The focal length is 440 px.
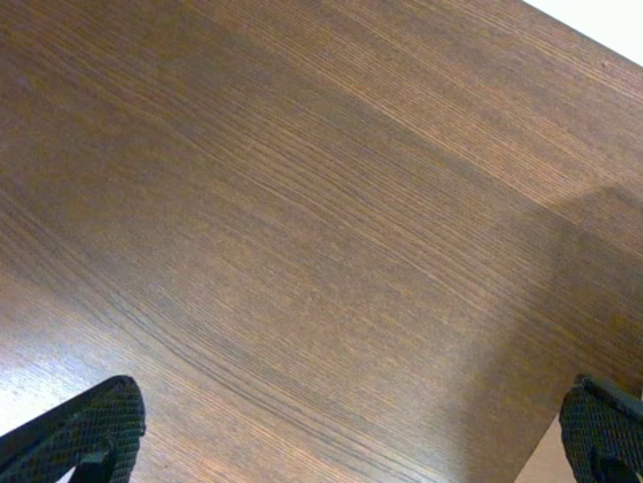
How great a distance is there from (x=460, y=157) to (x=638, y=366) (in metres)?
0.234

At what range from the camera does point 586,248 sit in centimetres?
35.2

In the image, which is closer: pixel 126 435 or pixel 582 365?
pixel 126 435

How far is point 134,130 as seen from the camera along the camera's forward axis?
0.391m

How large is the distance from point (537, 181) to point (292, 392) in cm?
27.5

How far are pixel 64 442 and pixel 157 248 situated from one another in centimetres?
32.6

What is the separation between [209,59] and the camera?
0.389m

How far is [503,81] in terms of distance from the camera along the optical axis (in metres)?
0.365

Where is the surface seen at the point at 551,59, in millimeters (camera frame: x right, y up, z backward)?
(201, 159, -362)

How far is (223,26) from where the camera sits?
38.9cm

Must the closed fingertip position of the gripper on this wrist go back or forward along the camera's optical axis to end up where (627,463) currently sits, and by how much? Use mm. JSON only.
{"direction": "back", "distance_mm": 25}

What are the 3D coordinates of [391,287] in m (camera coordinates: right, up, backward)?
(0.060, -0.039, -0.365)

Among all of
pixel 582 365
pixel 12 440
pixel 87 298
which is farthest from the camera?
pixel 87 298

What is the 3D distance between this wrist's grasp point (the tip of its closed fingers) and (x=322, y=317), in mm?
276

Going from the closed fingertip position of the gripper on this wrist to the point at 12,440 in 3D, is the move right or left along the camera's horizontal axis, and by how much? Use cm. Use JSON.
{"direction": "left", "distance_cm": 5.4}

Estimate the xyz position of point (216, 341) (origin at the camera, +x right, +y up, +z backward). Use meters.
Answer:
(-0.088, -0.084, -0.376)

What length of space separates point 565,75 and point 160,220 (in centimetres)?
37.3

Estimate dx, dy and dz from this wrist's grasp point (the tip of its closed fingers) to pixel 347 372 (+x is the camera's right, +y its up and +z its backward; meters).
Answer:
(0.015, -0.076, -0.270)

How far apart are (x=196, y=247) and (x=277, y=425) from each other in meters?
0.165

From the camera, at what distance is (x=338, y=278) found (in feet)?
1.213

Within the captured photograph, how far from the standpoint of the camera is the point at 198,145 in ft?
1.265

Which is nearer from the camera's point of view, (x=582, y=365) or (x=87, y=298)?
(x=582, y=365)

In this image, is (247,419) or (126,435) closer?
(126,435)

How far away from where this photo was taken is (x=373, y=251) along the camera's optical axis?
368mm

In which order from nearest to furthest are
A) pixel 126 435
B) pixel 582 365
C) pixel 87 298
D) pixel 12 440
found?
pixel 12 440 < pixel 126 435 < pixel 582 365 < pixel 87 298

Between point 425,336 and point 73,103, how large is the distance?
1.196 ft

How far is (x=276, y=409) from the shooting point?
1.211 ft
